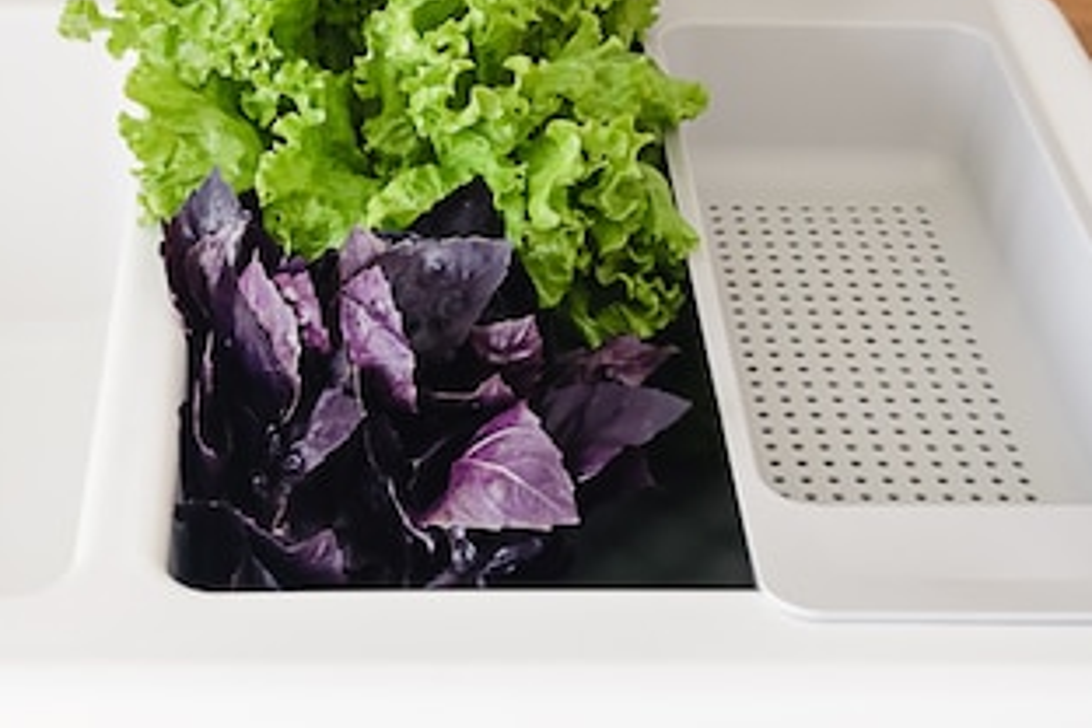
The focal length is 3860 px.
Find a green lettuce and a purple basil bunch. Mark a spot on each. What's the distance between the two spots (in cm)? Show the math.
Green lettuce: at (414, 71), depth ≈ 160.1 cm
Purple basil bunch: at (383, 407), depth ≈ 154.3 cm
Gap across the image ≈ 13.4 cm
Depth gap = 160.1 − 154.3 = 5.8 cm
Distance = √(gap across the image² + depth gap²) = √(13.4² + 5.8²) = 14.6 cm
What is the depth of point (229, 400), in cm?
157.5
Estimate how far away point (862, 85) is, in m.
1.878
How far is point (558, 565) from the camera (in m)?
1.542
